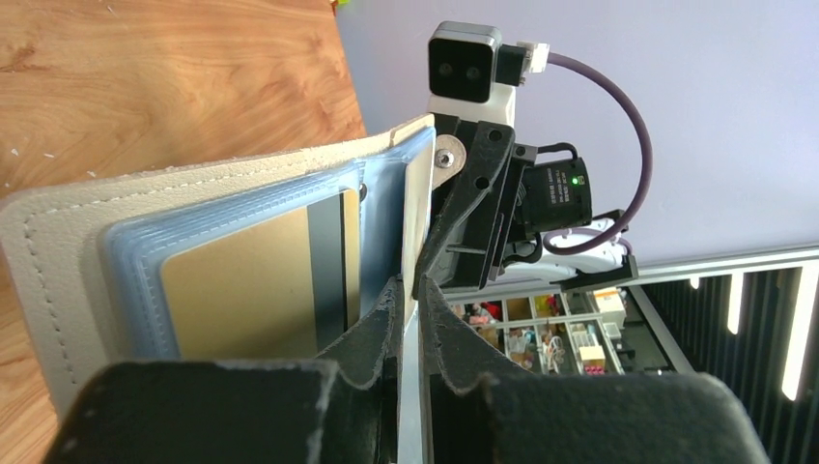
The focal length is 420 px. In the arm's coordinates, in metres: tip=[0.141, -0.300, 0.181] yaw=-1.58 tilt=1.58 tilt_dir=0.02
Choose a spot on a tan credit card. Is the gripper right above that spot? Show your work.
Tan credit card: at (260, 287)
Spot straight below the gripper: (49, 345)
Gap right in the picture ≈ -0.049 m, ignoring height (the point only appears right of the landing spot because of the viewpoint)
Gap up in the picture ≈ -0.028 m, ignoring height (the point only appears above the landing spot because of the viewpoint)
Picture right, in the arm's axes = (cos(yaw), sin(yaw)) = (cos(-1.58), sin(-1.58)) = (-0.009, -1.000)
Picture up, in the arm's axes = (-sin(yaw), cos(yaw)) = (1.000, -0.009)
Move = gap right · picture right + gap up · picture up = -0.049 · (-0.009, -1.000) + (-0.028) · (1.000, -0.009) = (-0.028, 0.049) m
Target = tip + move = (0.141, -0.300) + (-0.028, 0.049) = (0.113, -0.251) m
Length of the move = √((-0.028)² + 0.049²) = 0.056 m
Lined up (within 0.02 m)? 0.056 ≥ 0.02, so no
